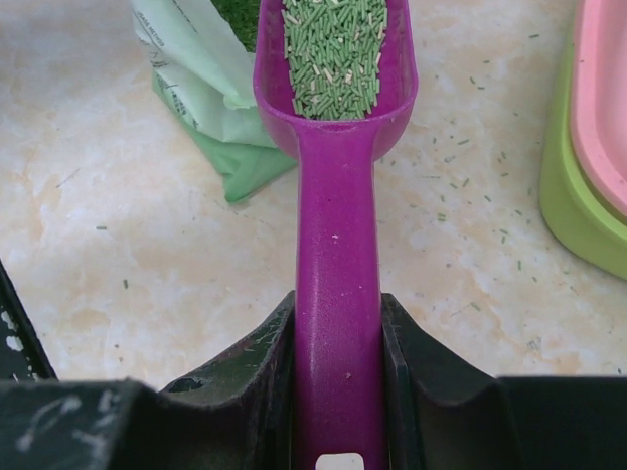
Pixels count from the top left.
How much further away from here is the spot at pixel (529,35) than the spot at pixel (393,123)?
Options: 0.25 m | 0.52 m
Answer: 0.25 m
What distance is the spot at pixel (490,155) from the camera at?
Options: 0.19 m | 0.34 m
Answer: 0.34 m
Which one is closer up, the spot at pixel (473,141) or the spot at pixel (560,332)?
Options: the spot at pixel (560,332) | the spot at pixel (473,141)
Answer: the spot at pixel (560,332)
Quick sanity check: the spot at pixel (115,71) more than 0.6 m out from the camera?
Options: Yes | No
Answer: No
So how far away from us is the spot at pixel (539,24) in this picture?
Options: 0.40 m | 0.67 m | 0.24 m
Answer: 0.40 m
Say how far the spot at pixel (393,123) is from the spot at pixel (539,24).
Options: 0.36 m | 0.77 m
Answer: 0.36 m
